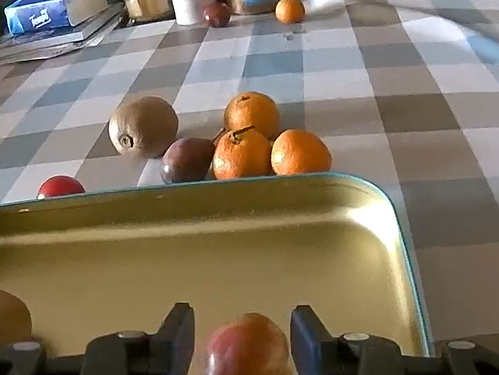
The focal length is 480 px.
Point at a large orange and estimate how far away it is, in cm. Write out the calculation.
Pixel: (296, 150)
Opposite edges: (271, 153), (328, 149)
Size in pixels = √((328 - 271)² + (153 - 149)²) = 57 px
True size ≈ 3.7 cm
Distance from the camera = focal length × true size / size in pixels = 480 × 3.7 / 57 = 31.2 cm
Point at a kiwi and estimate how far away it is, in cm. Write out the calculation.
Pixel: (142, 127)
Opposite edges: (109, 126), (178, 126)
Size in pixels = 178 - 109 = 69 px
True size ≈ 5.4 cm
Distance from the camera = focal length × true size / size in pixels = 480 × 5.4 / 69 = 37.6 cm
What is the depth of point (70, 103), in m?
0.51
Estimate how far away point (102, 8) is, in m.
0.76
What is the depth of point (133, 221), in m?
0.30
